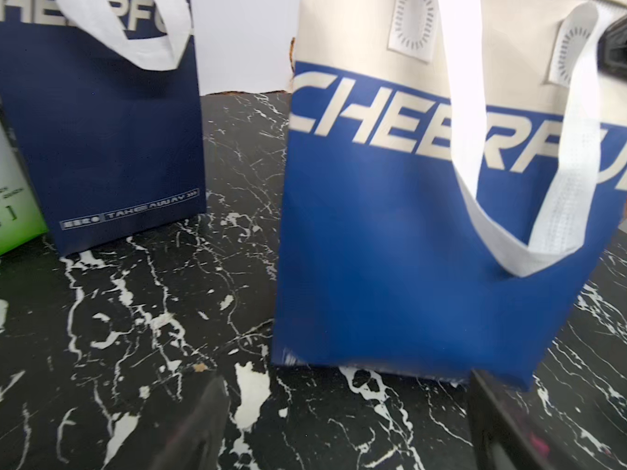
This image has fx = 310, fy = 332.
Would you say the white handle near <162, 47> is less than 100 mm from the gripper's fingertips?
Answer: No
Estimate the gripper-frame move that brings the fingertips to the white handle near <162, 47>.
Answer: Left 125 mm, up 86 mm, forward 169 mm
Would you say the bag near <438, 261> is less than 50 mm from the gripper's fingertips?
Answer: No
